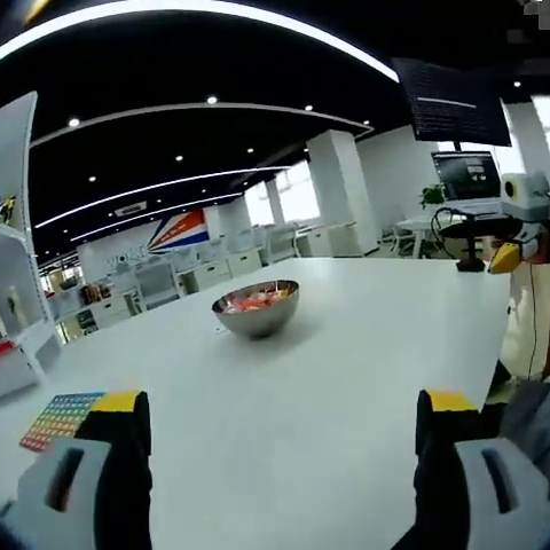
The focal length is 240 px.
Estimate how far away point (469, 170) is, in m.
0.721
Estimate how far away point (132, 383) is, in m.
0.410
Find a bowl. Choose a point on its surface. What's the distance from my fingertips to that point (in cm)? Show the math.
Where the fingertips would meet: at (278, 372), depth ≈ 12.4 cm
Bowl: at (264, 321), depth ≈ 47.2 cm
Ahead = object depth − fingertip depth = 47.2 − 12.4 = 34.8 cm
Right of the fingertips ≈ -3.6 cm
Down from the fingertips ≈ 3.2 cm
Straight-line distance = √(ahead² + right² + down²) = √(34.8² + (-3.6)² + 3.2²) = 35.1 cm
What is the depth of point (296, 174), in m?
5.306
